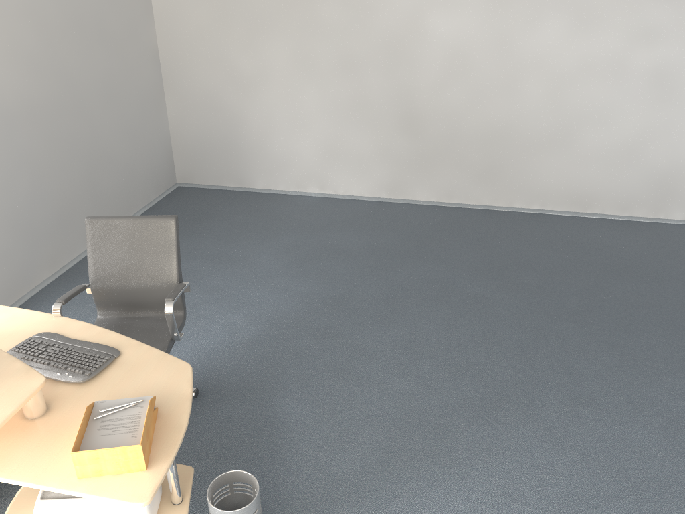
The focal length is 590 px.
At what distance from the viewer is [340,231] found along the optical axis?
5491mm

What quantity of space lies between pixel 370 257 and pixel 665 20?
123 inches

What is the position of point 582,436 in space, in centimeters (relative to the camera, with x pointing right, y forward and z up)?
(128, 315, -95)

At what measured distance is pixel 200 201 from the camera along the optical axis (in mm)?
6182

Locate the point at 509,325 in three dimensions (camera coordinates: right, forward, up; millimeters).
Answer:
(1152, 4096, -473)

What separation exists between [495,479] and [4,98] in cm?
394

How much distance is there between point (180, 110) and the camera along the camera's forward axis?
6.22 meters

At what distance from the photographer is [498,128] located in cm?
561

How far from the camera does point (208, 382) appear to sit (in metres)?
3.57

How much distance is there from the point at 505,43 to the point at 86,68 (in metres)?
3.60

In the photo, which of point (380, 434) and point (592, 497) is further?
point (380, 434)

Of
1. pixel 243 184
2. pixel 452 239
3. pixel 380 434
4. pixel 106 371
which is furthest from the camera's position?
pixel 243 184

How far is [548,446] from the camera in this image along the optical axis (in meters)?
3.09

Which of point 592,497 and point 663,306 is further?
point 663,306

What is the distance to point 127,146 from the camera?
5597 millimetres

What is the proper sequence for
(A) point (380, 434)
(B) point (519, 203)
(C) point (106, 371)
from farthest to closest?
1. (B) point (519, 203)
2. (A) point (380, 434)
3. (C) point (106, 371)

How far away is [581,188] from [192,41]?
4.06m

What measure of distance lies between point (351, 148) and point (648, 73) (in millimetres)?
2745

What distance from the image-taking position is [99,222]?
3153 millimetres

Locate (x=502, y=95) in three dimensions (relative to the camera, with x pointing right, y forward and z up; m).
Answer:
(1.47, 5.47, 1.49)

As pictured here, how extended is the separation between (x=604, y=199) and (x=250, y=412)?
13.4 feet

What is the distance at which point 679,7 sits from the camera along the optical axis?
16.0 ft
